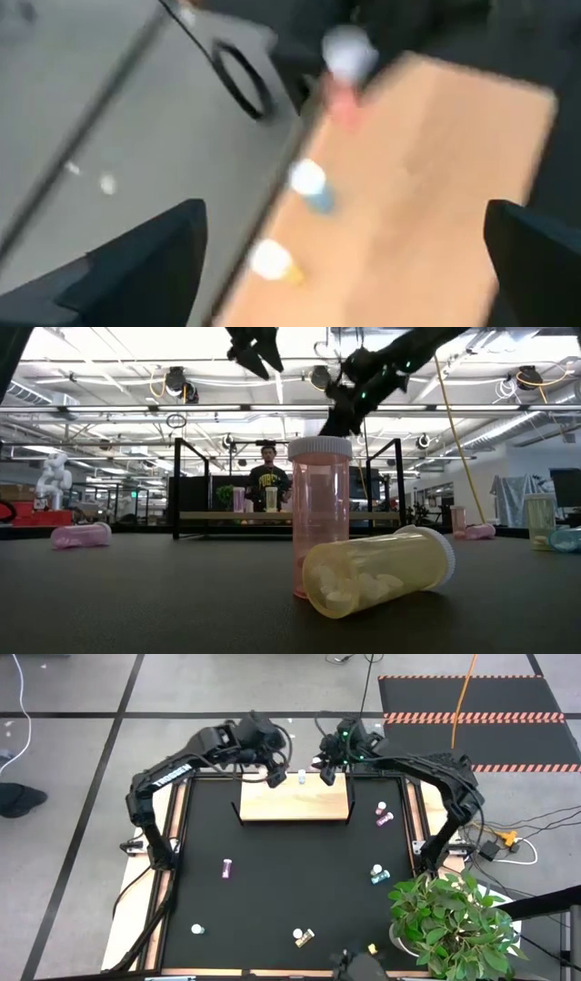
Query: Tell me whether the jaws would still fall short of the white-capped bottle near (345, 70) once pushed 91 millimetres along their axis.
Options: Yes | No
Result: Yes
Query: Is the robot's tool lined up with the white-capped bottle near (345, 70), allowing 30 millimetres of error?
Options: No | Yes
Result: Yes
